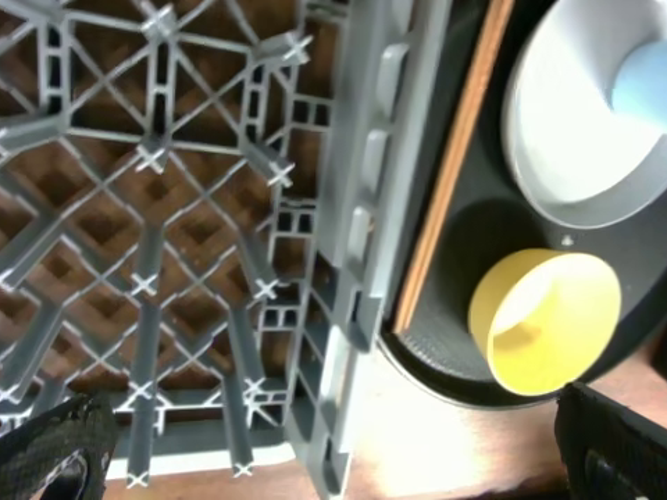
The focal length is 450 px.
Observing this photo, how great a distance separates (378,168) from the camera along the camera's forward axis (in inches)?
9.22

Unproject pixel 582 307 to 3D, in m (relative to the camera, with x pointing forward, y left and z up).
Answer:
(0.376, -0.210, -0.049)

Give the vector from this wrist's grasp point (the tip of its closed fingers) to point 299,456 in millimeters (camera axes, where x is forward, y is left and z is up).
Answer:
(212, 23, -107)

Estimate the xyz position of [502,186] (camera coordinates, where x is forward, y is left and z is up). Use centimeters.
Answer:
(34.2, -12.9, 4.8)

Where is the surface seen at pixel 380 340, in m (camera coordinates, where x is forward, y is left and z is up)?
(0.333, -0.034, -0.067)

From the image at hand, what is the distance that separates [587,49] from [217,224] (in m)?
0.29

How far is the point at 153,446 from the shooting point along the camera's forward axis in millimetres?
303

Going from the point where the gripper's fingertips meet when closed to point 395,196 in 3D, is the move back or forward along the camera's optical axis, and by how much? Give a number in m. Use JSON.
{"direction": "forward", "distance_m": 0.112}

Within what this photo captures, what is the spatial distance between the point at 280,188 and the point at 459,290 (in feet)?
0.57

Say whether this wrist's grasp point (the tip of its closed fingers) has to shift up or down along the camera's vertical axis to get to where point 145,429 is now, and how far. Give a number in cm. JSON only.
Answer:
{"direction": "down", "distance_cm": 6.7}

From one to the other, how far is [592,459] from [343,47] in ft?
0.79

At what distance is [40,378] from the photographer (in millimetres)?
271

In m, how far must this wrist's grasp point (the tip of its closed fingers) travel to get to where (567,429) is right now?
0.05

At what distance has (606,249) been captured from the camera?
1.303 ft

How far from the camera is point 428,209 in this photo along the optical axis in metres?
0.33

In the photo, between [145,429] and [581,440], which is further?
[145,429]

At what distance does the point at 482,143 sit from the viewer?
1.064 feet

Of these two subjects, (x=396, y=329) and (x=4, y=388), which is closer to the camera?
(x=4, y=388)

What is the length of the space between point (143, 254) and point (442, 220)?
207mm

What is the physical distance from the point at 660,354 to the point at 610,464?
49.3 cm

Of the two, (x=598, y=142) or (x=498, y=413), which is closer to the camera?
(x=598, y=142)

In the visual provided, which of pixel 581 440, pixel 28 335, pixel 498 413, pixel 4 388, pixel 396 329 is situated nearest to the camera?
pixel 581 440

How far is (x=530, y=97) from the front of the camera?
32.0 centimetres

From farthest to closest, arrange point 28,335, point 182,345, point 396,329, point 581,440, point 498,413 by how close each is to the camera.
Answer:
point 498,413 → point 396,329 → point 182,345 → point 28,335 → point 581,440

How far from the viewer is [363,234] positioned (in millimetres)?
246

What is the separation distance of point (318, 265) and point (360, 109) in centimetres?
11.1

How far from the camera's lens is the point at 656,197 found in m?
0.36
